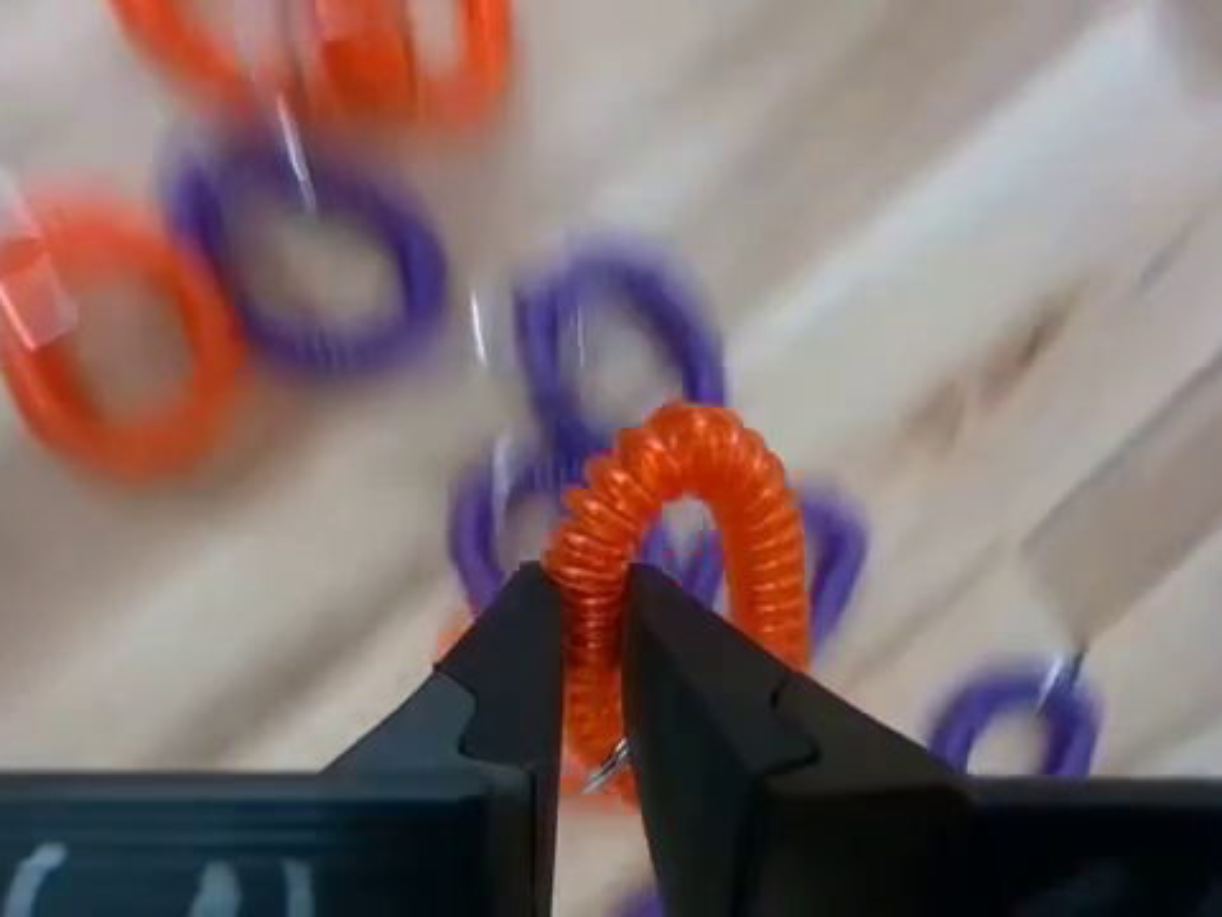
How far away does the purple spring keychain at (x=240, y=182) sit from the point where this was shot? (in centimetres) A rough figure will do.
16 cm
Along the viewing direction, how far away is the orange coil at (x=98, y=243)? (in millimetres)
155 mm
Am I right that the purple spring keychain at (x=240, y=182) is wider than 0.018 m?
yes
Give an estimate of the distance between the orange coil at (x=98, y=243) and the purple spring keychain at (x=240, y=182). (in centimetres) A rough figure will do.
3 cm
